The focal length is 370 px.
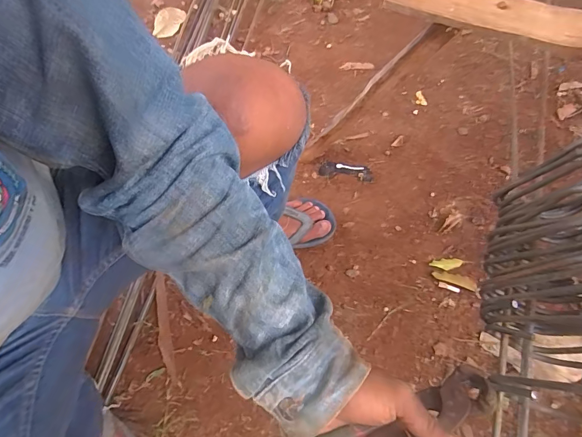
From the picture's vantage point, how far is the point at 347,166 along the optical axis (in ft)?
2.650

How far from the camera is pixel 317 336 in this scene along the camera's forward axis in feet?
0.869

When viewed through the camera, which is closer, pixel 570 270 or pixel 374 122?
pixel 570 270

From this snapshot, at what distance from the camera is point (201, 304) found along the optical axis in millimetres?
276

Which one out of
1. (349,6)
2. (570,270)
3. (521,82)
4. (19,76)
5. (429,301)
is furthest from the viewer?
(349,6)

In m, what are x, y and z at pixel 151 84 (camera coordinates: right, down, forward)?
(-0.079, -0.077, 0.213)

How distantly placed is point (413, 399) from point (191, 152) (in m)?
0.232

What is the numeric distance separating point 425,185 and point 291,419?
633 mm

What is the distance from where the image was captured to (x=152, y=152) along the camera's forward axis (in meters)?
0.224

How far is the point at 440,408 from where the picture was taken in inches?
11.02

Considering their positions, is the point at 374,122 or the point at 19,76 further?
the point at 374,122

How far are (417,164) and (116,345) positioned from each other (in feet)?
2.284

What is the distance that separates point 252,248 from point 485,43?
1.038m

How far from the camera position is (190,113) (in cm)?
24.0

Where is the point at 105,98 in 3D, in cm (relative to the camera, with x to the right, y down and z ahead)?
(-9.1, -5.9, 18.4)

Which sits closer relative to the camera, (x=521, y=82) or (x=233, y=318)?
(x=233, y=318)

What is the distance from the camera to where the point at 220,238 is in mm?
260

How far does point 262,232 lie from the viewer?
277 mm

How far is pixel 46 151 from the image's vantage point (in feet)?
0.663

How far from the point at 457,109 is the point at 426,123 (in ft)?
0.299

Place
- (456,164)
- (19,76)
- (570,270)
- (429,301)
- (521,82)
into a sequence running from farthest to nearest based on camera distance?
(521,82) > (456,164) > (429,301) > (570,270) > (19,76)

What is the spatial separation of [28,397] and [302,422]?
0.271m

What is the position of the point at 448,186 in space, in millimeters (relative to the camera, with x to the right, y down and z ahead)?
(344, -70, 783)
